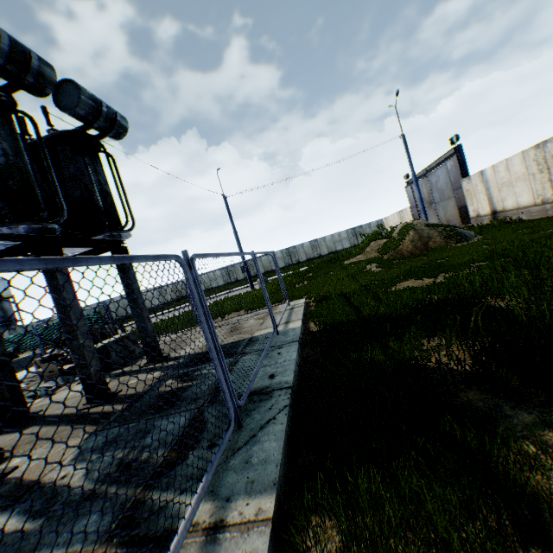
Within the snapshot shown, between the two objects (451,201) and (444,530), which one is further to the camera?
(451,201)

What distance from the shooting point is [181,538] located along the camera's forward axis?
74.1 inches

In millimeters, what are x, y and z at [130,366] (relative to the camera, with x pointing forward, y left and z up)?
(8453, 4478, -2760)

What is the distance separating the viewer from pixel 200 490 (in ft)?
7.38

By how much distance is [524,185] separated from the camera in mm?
14938

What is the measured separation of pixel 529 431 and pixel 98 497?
410 centimetres

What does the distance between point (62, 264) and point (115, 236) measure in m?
7.12

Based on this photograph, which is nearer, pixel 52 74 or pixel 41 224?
pixel 41 224

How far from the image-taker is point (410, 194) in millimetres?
30219

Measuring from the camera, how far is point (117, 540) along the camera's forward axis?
2242 millimetres

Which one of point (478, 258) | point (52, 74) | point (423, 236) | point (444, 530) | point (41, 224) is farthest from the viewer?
point (423, 236)

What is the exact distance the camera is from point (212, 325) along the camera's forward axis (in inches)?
132

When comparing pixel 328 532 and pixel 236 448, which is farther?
pixel 236 448

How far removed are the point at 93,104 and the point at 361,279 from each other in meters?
9.71

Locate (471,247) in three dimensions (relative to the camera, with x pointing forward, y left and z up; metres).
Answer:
(11.76, -8.29, 1.23)

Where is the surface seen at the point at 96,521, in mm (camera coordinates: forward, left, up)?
(2518, 1640, -2230)

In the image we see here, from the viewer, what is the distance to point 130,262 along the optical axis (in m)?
2.21

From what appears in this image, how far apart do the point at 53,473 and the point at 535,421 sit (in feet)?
17.6

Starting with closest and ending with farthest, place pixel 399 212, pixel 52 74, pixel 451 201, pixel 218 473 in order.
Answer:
pixel 218 473 → pixel 52 74 → pixel 451 201 → pixel 399 212

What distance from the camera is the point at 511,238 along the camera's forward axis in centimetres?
1088

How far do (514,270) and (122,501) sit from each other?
7.84 meters

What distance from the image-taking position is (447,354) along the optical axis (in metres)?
3.58

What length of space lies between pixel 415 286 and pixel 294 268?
99.5 feet
